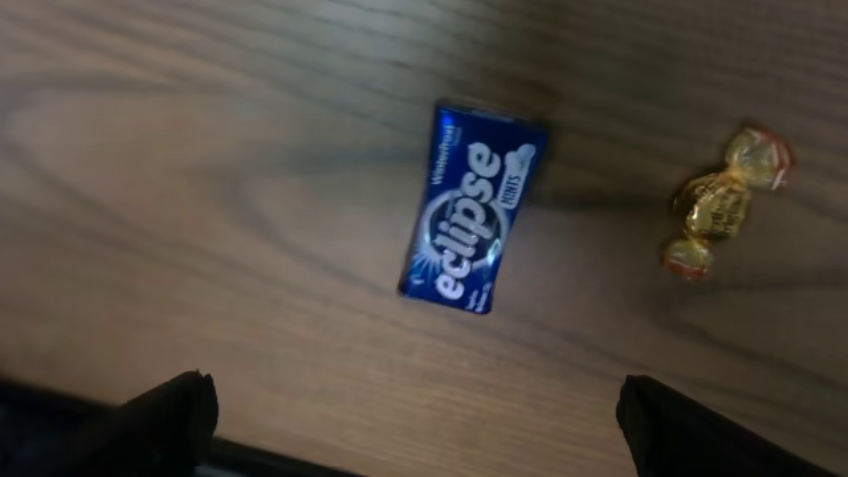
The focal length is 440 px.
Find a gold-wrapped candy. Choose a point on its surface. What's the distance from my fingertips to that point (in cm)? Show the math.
Where the fingertips would meet: pixel (423, 376), depth ≈ 9.9 cm
Gold-wrapped candy: pixel (710, 203), depth ≈ 15.8 cm
Forward = object depth − fingertip depth = 15.8 − 9.9 = 5.9 cm
Right of the fingertips ≈ 10.5 cm
Down from the fingertips ≈ -4.5 cm
Straight-line distance = √(forward² + right² + down²) = √(5.9² + 10.5² + (-4.5)²) = 12.9 cm
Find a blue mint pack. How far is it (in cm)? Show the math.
Position in the image: (486, 146)
Edges: (424, 200), (515, 219)
Apparent span = √((515 − 424)² + (219 − 200)²) = 93 px
Real span ≈ 3.5 cm
Depth = focal length × real span ÷ apparent span = 440 × 3.5 ÷ 93 = 16.6 cm
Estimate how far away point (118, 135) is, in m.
0.183
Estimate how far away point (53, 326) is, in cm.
23.7
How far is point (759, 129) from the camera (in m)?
0.149
